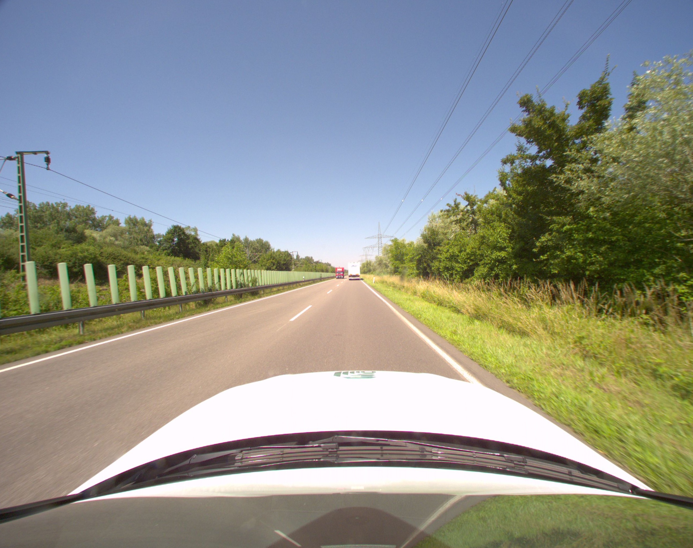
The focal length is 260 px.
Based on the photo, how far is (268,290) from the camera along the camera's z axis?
74.7ft

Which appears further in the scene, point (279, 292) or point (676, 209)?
point (279, 292)

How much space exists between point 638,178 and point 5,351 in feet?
44.9

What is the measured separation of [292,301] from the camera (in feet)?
50.0

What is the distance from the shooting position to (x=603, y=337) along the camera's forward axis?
4453 mm

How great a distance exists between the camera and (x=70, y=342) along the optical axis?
6.03 m

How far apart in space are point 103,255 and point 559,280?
5113cm

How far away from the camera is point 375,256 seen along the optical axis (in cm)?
6501

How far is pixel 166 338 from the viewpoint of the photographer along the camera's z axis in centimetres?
655

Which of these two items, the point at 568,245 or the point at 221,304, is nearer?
the point at 568,245

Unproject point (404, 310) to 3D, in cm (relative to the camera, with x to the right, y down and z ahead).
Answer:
(215, 152, 1043)

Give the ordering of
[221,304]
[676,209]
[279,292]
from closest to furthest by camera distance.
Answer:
[676,209] < [221,304] < [279,292]

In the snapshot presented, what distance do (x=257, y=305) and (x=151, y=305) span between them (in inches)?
196

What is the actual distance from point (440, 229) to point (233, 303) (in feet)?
65.4

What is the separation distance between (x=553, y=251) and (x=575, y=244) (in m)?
2.01

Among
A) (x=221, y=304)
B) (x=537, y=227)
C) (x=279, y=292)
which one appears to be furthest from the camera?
(x=279, y=292)

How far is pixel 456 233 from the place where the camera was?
17206 millimetres

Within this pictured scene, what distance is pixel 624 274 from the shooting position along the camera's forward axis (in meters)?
6.85

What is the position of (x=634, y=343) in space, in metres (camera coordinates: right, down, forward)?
(4.31, 1.08, 3.96)

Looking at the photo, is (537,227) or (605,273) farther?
(537,227)

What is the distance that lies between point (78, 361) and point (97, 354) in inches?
15.2

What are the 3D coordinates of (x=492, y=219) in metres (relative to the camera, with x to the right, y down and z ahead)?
(7.10, -2.65, 13.01)

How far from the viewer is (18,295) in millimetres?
8091
